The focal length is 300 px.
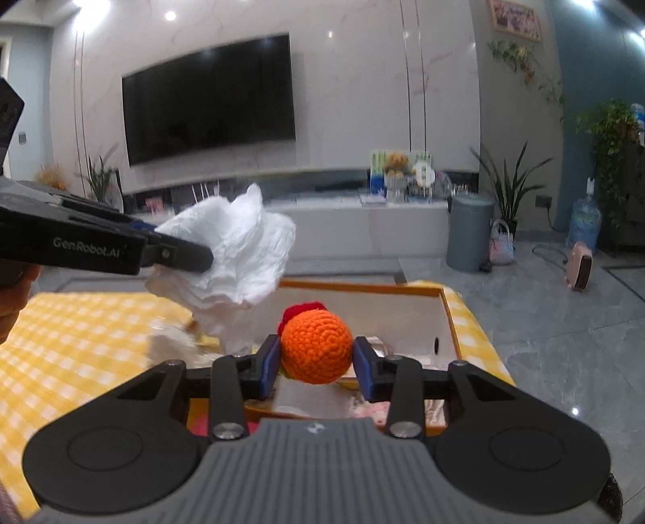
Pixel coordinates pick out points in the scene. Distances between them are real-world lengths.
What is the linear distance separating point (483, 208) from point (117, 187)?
249.1 cm

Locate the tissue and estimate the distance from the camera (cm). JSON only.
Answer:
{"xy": [238, 250], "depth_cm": 19.7}

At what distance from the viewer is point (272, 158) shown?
1.813 meters

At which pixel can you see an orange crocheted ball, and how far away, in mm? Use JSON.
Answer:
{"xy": [317, 349], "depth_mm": 125}

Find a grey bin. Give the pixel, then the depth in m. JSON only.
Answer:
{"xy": [468, 232], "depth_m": 1.453}

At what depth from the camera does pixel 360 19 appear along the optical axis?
1.369 m

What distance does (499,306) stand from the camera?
47.90 inches

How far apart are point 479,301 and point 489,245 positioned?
1.427 feet

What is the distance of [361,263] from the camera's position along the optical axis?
1.725 metres

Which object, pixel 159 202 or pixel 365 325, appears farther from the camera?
pixel 159 202

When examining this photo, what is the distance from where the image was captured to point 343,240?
1.751 meters

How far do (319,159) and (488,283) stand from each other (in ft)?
4.046

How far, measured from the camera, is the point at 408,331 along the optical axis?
0.397 meters

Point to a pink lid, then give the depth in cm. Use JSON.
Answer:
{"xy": [200, 425], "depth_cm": 24.2}

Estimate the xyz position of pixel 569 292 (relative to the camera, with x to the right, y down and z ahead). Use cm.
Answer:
(137.4, 11.4, 122.9)

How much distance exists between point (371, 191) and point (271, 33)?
48.78 inches

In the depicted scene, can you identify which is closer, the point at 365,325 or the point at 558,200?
the point at 365,325

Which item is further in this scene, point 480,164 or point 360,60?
point 480,164

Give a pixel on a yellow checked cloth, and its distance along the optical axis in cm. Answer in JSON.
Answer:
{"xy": [81, 335], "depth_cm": 47.9}

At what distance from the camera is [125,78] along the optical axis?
1.456 metres

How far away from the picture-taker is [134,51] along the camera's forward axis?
4.764 feet

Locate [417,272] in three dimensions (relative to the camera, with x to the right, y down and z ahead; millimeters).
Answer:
(535, 4, 1580)

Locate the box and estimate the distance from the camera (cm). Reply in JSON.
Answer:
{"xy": [450, 323], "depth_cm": 30.9}
